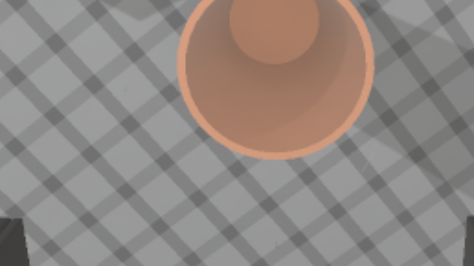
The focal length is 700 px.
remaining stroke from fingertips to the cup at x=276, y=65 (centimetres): 22.9
